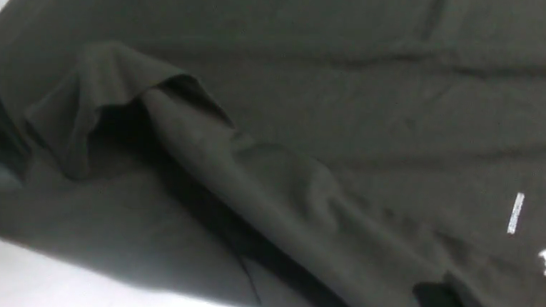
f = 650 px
Out of the spot at pixel <190, 246> and the spot at pixel <199, 66>, which is closer in? -> the spot at pixel <190, 246>
Out of the spot at pixel <483, 262> and the spot at pixel <478, 6>, which is closer in? -> the spot at pixel <483, 262>
Out of the spot at pixel <282, 273> and the spot at pixel <357, 90>, which is closer in? -> the spot at pixel <282, 273>
How far off is the spot at pixel <125, 142> from whoever took this picture, in centimetres? Roughly is fine. -> 46cm
Please determine how far apart the spot at pixel <282, 273> and the spot at pixel <478, 6> are. (in centimetres) Roughly is fine. -> 26cm
Say how far the spot at pixel <357, 90> is from the spot at pixel <483, 262>. (in centimetres) Roughly is fine. -> 15cm
